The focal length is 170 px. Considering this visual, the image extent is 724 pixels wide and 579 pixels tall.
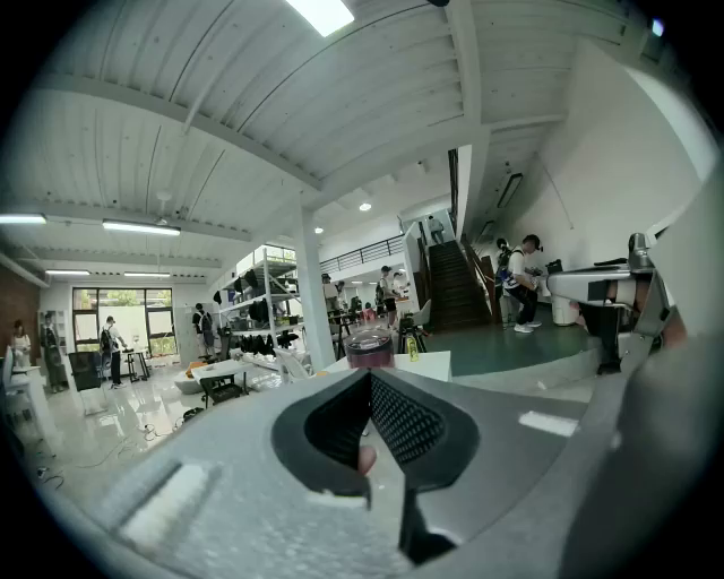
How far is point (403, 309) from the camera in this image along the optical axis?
12.449 ft

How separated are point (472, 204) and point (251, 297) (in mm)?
4113

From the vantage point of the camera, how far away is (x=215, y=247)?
3.04m

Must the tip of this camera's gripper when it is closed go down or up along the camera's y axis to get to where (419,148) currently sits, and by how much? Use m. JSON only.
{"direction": "up", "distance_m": 1.455}

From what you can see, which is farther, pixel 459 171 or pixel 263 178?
pixel 459 171

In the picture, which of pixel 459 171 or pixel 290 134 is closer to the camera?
pixel 290 134

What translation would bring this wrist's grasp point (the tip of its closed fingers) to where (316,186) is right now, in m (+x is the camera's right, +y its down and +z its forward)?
(-0.630, -1.318, 1.857)

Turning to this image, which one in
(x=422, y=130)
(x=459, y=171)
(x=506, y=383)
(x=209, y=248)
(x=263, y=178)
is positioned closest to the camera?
(x=506, y=383)

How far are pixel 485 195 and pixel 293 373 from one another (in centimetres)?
432.8

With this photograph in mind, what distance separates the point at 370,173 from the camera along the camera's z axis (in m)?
1.76

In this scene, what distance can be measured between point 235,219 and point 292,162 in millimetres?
1584

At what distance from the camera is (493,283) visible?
261.2 centimetres

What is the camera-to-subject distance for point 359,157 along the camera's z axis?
68.99 inches

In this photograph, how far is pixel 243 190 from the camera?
182.5 centimetres

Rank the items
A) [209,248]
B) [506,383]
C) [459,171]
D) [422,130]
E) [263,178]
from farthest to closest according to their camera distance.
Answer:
1. [209,248]
2. [459,171]
3. [263,178]
4. [422,130]
5. [506,383]

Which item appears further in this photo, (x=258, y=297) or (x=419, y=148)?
(x=258, y=297)

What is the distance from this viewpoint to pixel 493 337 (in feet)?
7.09

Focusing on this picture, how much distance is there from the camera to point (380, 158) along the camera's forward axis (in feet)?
5.33

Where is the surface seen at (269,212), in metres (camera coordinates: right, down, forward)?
(-1.564, -1.196, 2.477)

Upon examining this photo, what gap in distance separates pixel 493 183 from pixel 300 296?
379.1cm

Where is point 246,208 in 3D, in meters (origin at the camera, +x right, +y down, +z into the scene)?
(-1.838, -1.177, 2.202)

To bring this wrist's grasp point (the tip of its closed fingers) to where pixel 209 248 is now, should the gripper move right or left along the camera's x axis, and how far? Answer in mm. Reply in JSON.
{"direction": "left", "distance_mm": 3473}

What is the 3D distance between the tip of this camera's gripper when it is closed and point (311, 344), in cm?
217.0

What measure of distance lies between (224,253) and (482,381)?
531.9 centimetres

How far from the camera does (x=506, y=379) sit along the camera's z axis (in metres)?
1.15

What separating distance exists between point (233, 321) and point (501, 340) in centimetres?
424.1

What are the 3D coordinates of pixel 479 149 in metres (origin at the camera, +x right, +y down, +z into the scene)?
(1.327, -1.567, 1.444)
